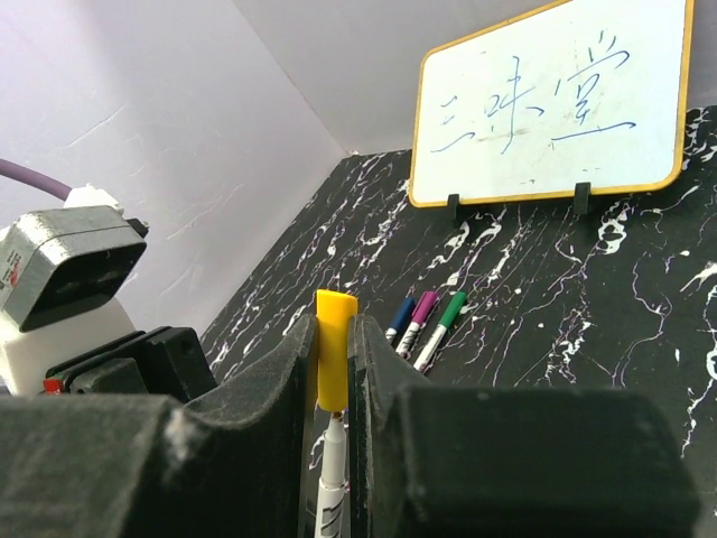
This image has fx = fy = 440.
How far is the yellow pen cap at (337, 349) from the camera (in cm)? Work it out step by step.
Physical size: about 4.1 cm
Opposite edges: (337, 291), (337, 411)
Apparent size = 411 - 291 = 120 px
Distance from the camera = focal length * physical size / apparent size = 440 * 4.1 / 120 = 15.0 cm
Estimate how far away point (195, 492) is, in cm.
3.5
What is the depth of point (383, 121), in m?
0.77
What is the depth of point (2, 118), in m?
0.58
